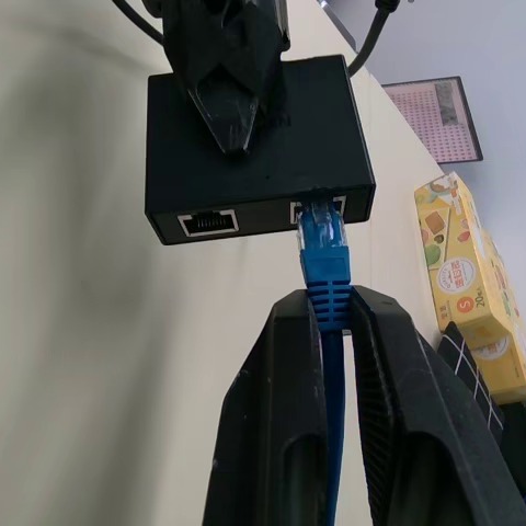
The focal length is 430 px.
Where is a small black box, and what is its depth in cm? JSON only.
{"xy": [205, 194], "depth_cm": 11.0}
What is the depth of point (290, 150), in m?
0.117
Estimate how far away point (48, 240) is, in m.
0.171
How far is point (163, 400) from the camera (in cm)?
18.7
